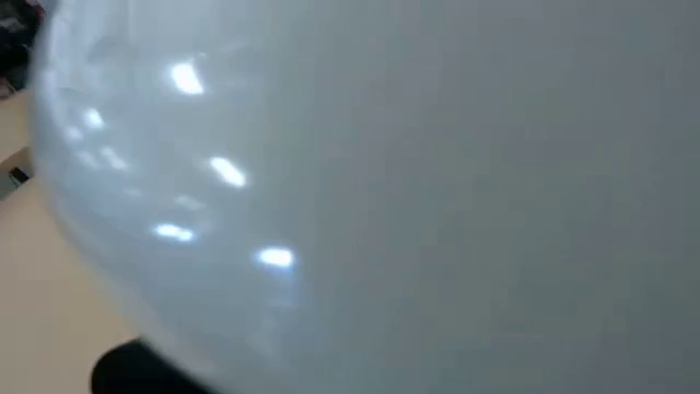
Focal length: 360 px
How far are point 19,302 and point 11,184 from each other, in centimetres?
About 48.6 cm.

camera to point 65,336 distance pls
Use centimetres.
About 41.9 cm.

Which is farther out, point 37,200 or point 19,302?
Point 37,200.

Depth to point 11,184, please. Use centimetres.
About 80.6 cm.

whether point 111,337 is farther from the viewer than point 54,264
True or false?
False.

please estimate depth for point 8,264
Use centimetres.
About 56.7 cm.

